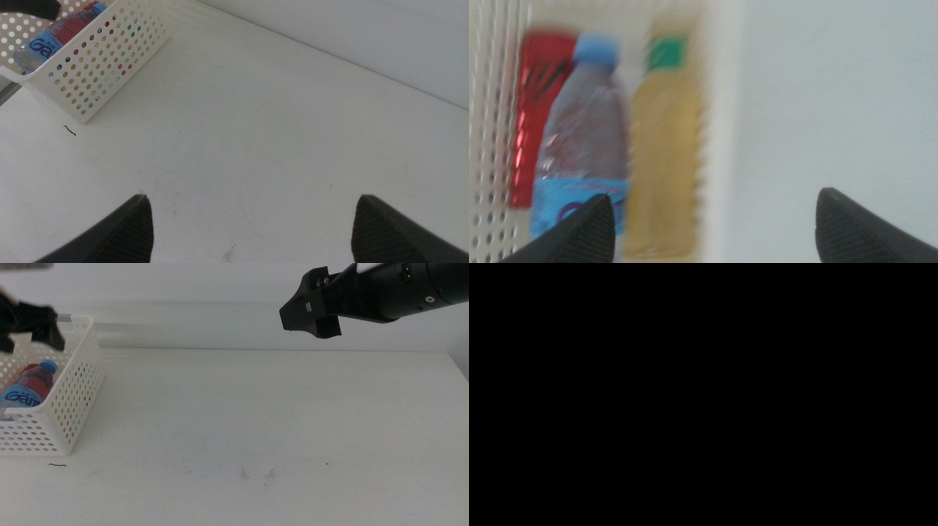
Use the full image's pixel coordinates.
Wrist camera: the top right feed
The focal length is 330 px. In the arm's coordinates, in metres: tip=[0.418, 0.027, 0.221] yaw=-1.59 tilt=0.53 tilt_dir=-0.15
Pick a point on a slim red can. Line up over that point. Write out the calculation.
Slim red can: at (538, 109)
Going straight down, the gripper lands at: (697, 195)
Error right in the image: about -0.133 m
Error up in the image: about 0.078 m
Image right, in the arm's axes = (cos(yaw), sin(yaw)) = (cos(-1.59), sin(-1.59)) = (-0.019, -1.000)
Image up, in the arm's axes = (-sin(yaw), cos(yaw)) = (1.000, -0.019)
Move = error right * image right + error up * image up = -0.133 * (-0.019, -1.000) + 0.078 * (1.000, -0.019) = (0.081, 0.132) m
Target = tip + move = (0.418, 0.027) + (0.081, 0.132) = (0.499, 0.159) m
Length of the move = sqrt(0.081^2 + 0.132^2) = 0.155 m
Lined up already (within 0.02 m)? 0.155 >= 0.02, so no
